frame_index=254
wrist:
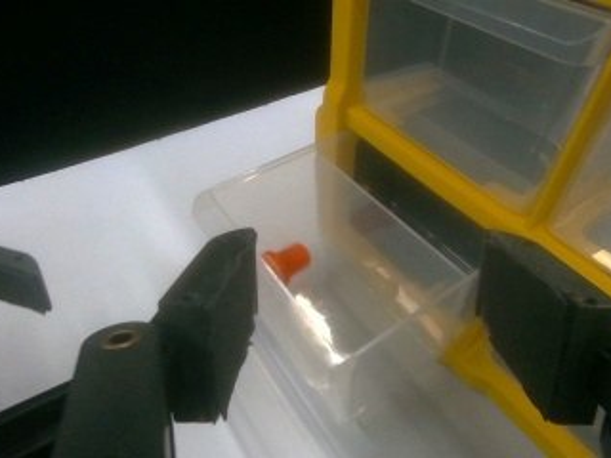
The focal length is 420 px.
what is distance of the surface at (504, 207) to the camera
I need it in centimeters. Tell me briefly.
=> Estimated at 18.0cm.
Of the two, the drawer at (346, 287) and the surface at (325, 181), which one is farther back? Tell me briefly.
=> That would be the drawer at (346, 287).
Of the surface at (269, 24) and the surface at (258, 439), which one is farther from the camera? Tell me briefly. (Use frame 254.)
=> The surface at (269, 24) is the farther one.
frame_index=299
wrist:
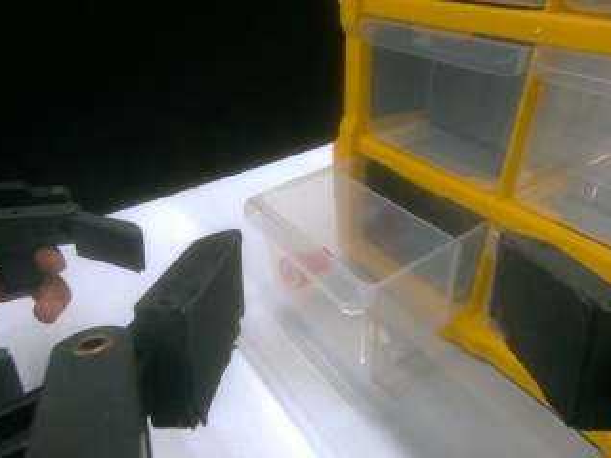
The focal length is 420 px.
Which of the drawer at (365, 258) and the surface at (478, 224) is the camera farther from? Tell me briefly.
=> Farther: the drawer at (365, 258)
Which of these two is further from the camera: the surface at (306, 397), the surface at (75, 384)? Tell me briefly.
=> The surface at (306, 397) lies farther out.
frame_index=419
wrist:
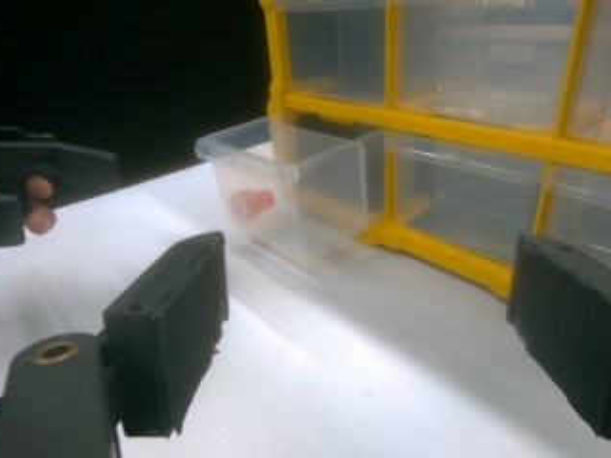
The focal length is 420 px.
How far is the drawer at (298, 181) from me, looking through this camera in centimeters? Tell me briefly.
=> Its depth is about 27.7cm.
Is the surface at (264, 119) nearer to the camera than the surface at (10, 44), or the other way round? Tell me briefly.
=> The surface at (264, 119) is the nearer one.
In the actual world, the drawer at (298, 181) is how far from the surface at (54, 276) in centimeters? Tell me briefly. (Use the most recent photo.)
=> 24.8cm or so.
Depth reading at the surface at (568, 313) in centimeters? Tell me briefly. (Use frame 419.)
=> Its depth is about 7.3cm.
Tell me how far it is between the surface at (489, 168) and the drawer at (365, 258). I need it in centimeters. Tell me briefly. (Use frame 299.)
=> Just about 12.3cm.
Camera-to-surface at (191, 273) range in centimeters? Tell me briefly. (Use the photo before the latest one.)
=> It's roughly 7.1cm from the lens.
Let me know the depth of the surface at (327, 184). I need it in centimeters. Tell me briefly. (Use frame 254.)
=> It's about 24.4cm away.
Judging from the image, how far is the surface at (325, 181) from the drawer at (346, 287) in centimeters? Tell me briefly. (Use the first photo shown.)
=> The distance is about 7.8cm.
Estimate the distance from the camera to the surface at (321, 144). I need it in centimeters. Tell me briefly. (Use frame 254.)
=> About 24.5cm.
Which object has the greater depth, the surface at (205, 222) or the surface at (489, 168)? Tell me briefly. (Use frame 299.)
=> The surface at (205, 222).
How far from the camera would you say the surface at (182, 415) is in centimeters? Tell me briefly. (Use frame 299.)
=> 6.8cm or so.
